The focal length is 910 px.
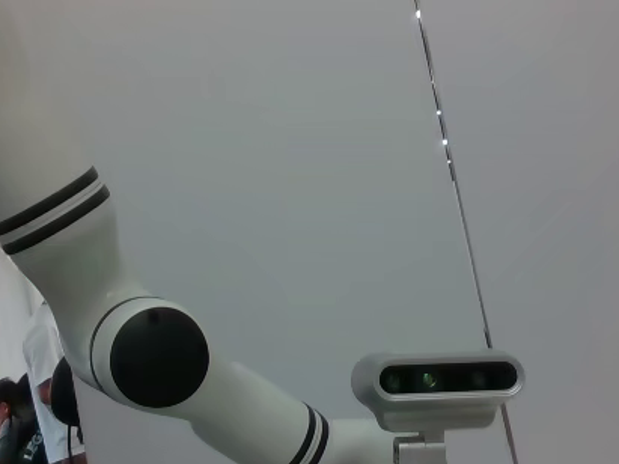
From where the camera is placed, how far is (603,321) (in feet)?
2.758

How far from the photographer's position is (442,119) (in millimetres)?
845

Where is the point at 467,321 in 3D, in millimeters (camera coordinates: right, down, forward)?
(144, 82, 831)

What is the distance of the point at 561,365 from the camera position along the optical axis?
837 mm

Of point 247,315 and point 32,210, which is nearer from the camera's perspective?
point 32,210

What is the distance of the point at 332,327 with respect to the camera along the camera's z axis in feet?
2.712

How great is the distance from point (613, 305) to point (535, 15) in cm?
27.6

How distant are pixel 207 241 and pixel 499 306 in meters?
0.274

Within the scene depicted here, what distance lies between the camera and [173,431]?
82.6cm

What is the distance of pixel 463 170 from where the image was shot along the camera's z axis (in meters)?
0.844

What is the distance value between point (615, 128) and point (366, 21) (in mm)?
249

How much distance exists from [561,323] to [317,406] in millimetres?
236

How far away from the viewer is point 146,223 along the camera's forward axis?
0.830 meters

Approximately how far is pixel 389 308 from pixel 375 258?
0.154 ft

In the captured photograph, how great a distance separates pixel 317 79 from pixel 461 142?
0.145 m

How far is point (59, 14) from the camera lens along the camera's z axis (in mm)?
840

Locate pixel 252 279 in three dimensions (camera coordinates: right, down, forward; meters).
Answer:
(-0.052, 0.043, 0.828)

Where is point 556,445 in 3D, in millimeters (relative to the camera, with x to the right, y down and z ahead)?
(225, 195, 832)

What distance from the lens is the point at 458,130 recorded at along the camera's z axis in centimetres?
84.7

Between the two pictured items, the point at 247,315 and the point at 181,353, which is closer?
the point at 181,353
